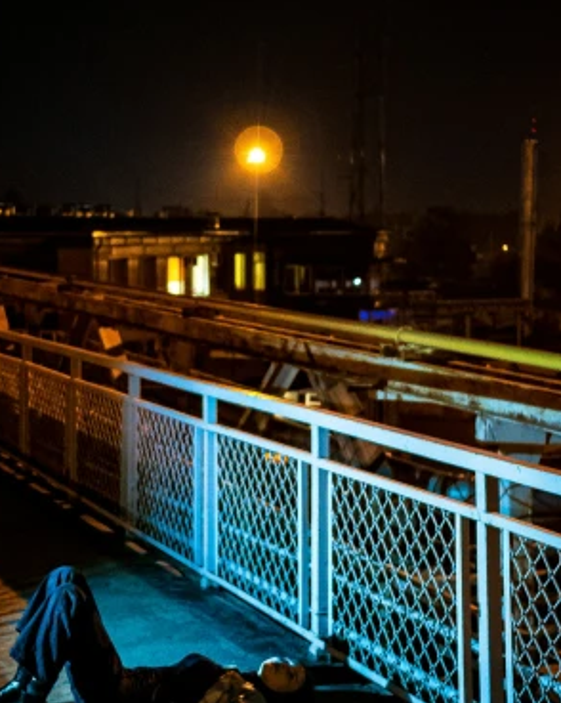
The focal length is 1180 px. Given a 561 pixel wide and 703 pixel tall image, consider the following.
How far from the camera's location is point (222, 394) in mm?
6856

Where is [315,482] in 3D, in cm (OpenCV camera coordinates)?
(18, 66, 595)

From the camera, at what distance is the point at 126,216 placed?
61406 mm

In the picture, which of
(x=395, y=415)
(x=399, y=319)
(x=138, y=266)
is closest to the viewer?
(x=395, y=415)

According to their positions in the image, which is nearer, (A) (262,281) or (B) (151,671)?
(B) (151,671)

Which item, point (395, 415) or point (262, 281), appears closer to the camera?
point (395, 415)

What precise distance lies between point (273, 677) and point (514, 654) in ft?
3.50

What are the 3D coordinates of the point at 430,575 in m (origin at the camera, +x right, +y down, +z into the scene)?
(0.70, 1.05, 5.50)

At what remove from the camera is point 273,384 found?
14.3 meters

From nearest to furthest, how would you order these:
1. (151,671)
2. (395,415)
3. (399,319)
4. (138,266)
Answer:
(151,671)
(395,415)
(399,319)
(138,266)

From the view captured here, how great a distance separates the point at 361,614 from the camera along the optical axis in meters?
5.94

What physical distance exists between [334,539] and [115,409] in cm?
280

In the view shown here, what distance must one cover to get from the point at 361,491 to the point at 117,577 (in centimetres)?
231

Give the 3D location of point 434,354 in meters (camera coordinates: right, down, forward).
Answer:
(1.53, 0.03, 11.92)

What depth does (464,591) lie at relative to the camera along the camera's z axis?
191 inches

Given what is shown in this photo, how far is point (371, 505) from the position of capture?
5.53 metres

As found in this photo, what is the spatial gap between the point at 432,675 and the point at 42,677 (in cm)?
171

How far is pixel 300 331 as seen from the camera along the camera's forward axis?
13547 millimetres

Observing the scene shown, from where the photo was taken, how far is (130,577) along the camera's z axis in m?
7.38

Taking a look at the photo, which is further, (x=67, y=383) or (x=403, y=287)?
(x=403, y=287)

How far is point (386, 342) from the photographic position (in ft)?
37.8

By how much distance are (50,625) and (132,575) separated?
2701 millimetres

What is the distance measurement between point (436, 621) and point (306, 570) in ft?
3.10
